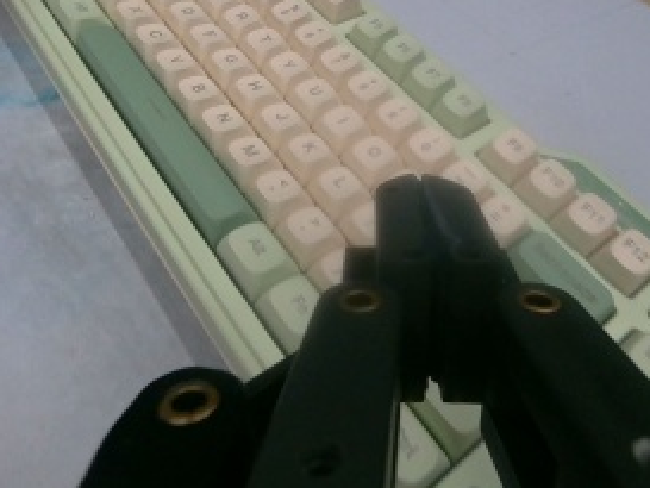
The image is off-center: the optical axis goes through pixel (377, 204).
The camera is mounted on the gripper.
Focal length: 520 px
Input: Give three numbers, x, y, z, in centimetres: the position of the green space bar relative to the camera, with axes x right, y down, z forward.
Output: [-5.2, 0.0, 16.7]
